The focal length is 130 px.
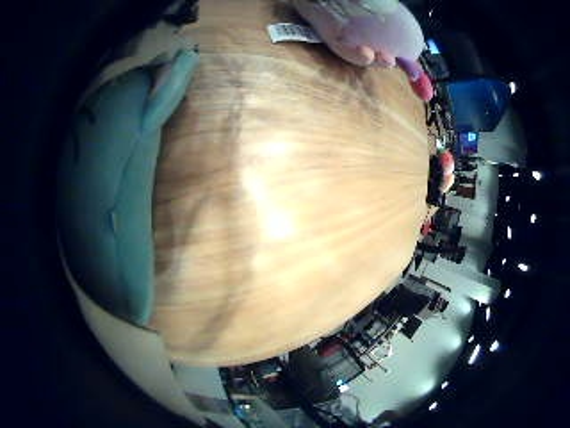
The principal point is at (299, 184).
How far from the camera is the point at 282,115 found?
74 mm

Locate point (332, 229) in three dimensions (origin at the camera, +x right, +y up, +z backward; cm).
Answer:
(2.8, -2.8, -10.6)

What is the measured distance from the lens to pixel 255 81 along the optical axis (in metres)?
0.063

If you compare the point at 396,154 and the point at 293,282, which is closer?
the point at 293,282

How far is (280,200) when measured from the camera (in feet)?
0.270

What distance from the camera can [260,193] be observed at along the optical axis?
0.076 m

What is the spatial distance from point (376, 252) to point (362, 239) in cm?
5.1

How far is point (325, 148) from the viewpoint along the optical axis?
0.300 ft

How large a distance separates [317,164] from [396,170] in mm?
125

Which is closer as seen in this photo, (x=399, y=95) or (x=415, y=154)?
(x=399, y=95)

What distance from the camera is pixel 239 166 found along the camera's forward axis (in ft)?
0.225

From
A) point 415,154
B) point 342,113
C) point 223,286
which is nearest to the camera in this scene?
point 223,286

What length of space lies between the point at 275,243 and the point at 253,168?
0.162 ft

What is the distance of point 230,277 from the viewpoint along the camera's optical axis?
7.4 cm

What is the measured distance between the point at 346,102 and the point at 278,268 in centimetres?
14.2

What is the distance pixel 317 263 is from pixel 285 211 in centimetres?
5.7

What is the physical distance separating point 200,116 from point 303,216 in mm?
88

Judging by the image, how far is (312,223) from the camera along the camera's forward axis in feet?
0.316

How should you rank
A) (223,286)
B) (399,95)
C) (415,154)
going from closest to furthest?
(223,286)
(399,95)
(415,154)

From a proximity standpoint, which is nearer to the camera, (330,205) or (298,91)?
(298,91)

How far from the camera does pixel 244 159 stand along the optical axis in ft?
0.227

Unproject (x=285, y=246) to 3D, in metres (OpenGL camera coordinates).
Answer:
(-0.009, -0.036, -0.089)

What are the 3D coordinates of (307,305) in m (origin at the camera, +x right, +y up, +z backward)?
(0.009, -0.113, -0.111)
